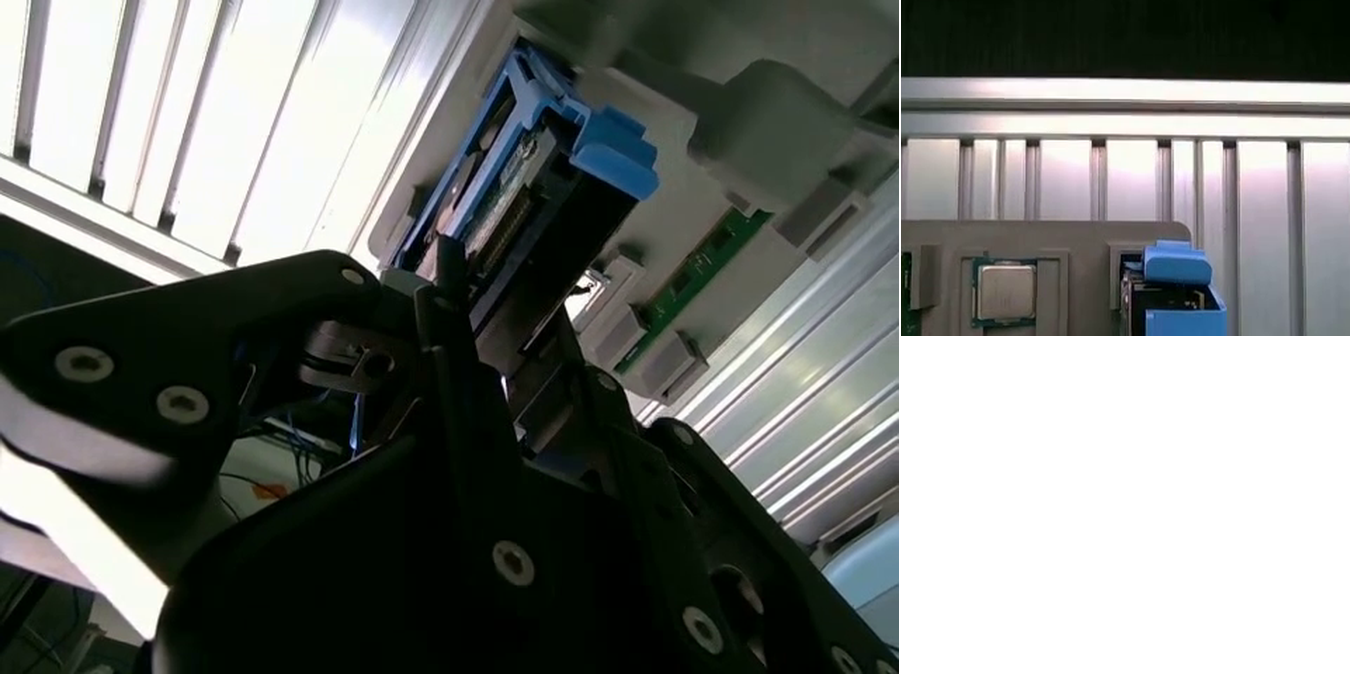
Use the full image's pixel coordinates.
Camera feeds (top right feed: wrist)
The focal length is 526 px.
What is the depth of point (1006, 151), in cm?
31.4
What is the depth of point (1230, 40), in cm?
115.1
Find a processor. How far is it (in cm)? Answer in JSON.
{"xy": [1004, 291], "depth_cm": 29.2}
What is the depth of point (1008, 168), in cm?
31.3
